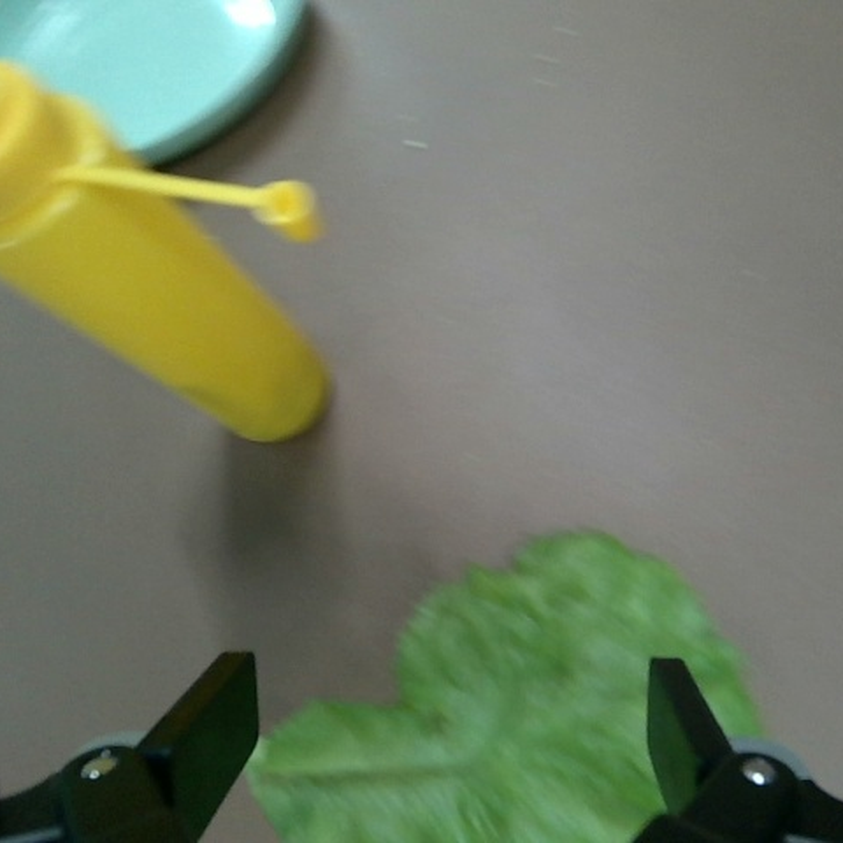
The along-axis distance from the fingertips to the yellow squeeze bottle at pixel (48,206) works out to 5 mm.
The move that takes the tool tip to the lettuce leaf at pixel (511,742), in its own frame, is 14 mm to the right, 41 mm down and 36 mm forward.
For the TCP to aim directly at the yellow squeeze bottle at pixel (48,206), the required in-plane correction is 94 mm to the left and 110 mm up.
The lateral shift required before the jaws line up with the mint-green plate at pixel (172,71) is 166 mm to the left.
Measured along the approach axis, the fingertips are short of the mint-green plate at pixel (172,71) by 230 mm.
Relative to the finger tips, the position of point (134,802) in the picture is lower.
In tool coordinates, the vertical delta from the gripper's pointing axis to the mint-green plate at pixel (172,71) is 226 mm up.
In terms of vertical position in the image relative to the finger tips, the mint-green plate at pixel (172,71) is further up.
